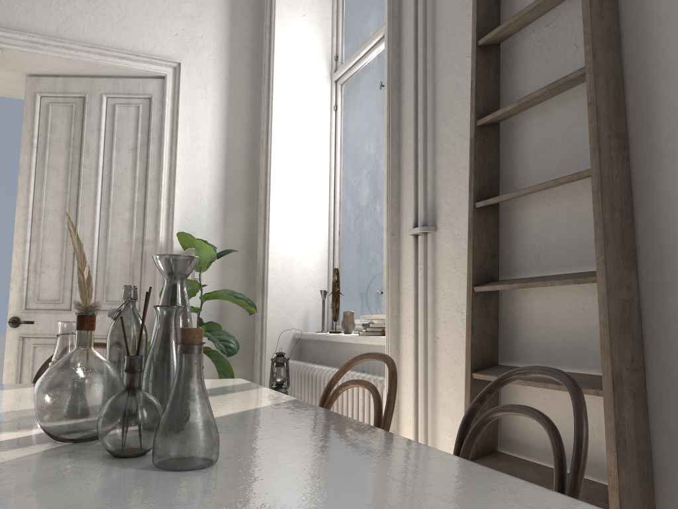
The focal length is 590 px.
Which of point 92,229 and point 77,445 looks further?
point 92,229

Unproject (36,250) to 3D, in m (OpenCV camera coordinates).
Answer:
(-2.19, -0.06, 4.24)

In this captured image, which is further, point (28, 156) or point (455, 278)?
point (28, 156)

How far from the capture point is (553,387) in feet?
4.75

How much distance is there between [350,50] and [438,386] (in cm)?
298

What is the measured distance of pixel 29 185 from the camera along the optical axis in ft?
14.0

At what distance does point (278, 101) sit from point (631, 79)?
10.5 ft

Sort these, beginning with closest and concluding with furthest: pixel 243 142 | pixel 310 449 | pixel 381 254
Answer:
pixel 310 449 → pixel 381 254 → pixel 243 142

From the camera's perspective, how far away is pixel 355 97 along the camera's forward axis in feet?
13.7

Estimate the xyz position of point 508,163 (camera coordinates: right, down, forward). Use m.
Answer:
(0.53, -0.30, 1.82)

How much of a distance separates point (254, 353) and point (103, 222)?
4.77ft

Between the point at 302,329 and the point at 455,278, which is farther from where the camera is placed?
the point at 302,329

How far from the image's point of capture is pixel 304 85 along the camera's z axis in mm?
4402

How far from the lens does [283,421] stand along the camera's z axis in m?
1.34

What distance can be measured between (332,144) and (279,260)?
98 centimetres

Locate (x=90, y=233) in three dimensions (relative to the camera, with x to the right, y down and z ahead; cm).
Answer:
(-179, -19, 424)

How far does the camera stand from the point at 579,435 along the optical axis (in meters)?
1.03

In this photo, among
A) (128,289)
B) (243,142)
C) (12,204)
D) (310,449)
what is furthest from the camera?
(12,204)

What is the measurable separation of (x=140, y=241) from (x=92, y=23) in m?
1.59

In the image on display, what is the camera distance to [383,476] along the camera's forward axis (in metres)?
0.86

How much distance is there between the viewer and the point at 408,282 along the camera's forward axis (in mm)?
2337

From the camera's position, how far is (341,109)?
4.41 meters

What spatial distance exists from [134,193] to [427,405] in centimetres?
301
